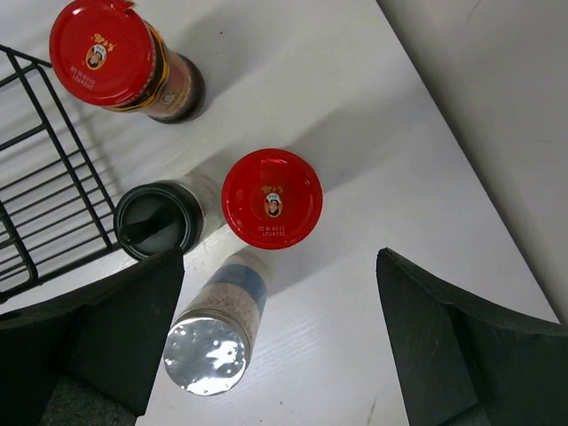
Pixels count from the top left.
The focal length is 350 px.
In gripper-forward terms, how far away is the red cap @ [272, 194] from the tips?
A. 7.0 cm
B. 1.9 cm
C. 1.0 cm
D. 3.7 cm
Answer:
A
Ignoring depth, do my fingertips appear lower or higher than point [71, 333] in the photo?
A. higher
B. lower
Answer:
A
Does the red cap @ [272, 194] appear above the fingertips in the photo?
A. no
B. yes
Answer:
B
